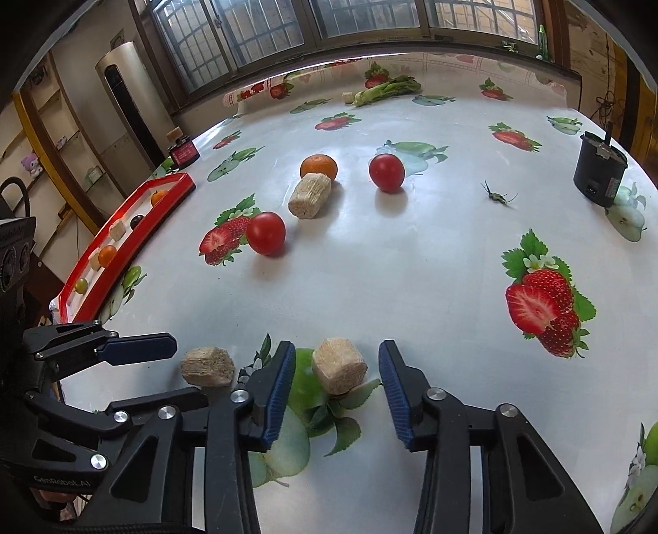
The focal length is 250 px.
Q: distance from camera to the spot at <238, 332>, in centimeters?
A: 15.7
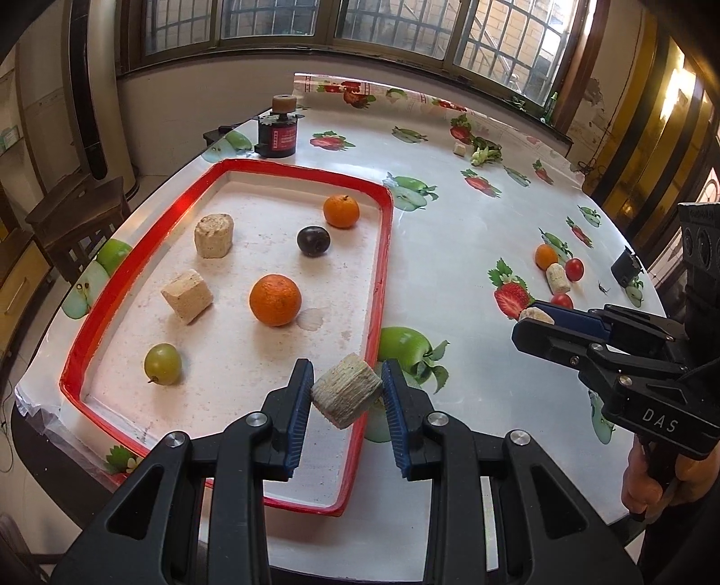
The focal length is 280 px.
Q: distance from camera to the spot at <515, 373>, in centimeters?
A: 20.5
